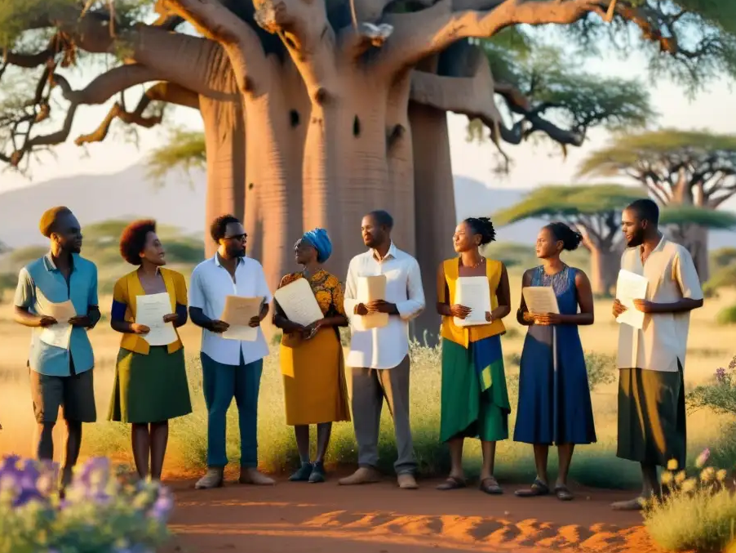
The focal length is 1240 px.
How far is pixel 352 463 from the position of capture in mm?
9435

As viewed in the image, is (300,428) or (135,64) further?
(135,64)

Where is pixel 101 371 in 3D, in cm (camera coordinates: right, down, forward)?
(-400, 142, 1866)

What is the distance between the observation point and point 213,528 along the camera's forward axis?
6.90 metres

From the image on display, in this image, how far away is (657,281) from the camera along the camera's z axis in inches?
291

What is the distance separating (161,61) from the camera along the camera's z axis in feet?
52.1

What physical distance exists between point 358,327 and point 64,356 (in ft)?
6.62

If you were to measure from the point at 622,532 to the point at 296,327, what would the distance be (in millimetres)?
2680

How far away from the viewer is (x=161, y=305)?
7.79 meters

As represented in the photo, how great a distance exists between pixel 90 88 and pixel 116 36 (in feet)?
4.15

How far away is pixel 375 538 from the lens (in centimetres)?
658

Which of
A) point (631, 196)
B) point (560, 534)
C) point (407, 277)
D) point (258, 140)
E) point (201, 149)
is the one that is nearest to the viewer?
point (560, 534)

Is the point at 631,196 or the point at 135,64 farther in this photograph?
the point at 631,196

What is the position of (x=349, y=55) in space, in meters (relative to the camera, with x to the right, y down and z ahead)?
(-0.23, -2.73, 15.36)

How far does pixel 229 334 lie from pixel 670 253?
9.50 feet

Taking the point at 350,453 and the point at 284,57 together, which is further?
the point at 284,57

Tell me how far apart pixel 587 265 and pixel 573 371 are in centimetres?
4422

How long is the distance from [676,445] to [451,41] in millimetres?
8565

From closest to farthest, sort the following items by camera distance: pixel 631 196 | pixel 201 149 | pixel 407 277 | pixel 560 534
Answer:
1. pixel 560 534
2. pixel 407 277
3. pixel 201 149
4. pixel 631 196

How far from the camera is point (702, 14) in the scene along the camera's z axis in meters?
16.4

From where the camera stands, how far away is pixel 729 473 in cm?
856

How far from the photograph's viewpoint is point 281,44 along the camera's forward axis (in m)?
16.3

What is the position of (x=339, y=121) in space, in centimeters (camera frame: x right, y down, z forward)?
(-35, -193, 1544)
